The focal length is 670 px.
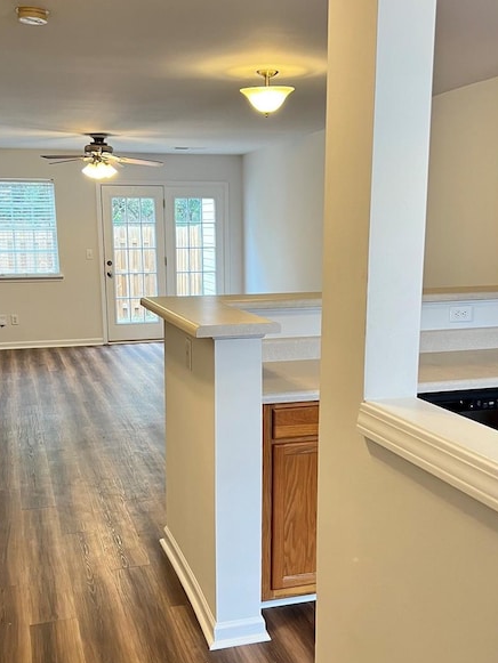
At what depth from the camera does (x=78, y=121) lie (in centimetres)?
580

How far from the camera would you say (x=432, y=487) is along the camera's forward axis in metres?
1.10

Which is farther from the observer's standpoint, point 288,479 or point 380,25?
point 288,479

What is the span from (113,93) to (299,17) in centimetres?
192

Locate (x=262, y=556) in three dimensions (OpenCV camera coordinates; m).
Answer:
(0.05, 0.85, 2.50)

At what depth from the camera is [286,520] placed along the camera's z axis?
252 centimetres

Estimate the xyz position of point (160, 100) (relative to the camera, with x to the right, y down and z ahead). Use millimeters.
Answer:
(-639, -1659, 4920)

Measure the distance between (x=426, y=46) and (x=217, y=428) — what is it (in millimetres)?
1402

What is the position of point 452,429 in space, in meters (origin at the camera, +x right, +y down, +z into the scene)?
(0.33, 0.16, 1.10)

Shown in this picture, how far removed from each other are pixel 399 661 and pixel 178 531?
1810 millimetres

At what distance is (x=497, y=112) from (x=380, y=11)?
3.24 meters

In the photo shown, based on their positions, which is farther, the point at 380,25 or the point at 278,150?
the point at 278,150

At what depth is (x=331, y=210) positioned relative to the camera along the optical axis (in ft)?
4.67

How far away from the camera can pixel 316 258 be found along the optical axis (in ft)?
21.5

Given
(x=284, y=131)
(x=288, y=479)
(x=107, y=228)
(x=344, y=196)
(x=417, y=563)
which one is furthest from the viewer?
(x=107, y=228)

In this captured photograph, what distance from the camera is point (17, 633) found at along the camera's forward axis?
7.99ft

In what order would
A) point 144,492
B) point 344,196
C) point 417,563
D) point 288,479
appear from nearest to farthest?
1. point 417,563
2. point 344,196
3. point 288,479
4. point 144,492

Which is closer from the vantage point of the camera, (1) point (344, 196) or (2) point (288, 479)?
(1) point (344, 196)

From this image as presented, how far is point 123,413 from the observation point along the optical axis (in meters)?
5.25

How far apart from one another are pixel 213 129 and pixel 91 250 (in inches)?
105

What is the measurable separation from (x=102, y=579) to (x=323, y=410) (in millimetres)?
1764

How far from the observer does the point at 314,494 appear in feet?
8.24

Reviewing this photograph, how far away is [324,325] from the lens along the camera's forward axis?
1480 millimetres
